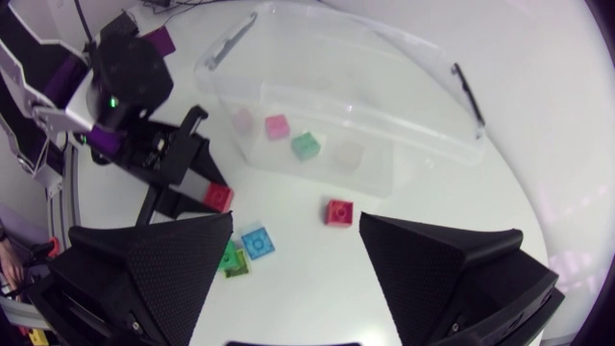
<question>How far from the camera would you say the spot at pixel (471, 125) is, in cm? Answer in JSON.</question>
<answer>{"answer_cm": 17.9}</answer>
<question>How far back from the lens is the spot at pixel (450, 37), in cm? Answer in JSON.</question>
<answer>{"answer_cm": 39.3}</answer>
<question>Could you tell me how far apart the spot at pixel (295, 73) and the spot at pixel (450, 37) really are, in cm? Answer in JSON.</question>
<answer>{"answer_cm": 43.5}</answer>
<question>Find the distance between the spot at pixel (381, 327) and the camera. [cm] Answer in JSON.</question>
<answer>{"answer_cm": 21.4}</answer>
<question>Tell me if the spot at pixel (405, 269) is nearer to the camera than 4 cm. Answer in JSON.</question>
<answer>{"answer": false}</answer>
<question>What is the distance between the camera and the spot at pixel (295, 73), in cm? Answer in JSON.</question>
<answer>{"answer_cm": 34.5}</answer>
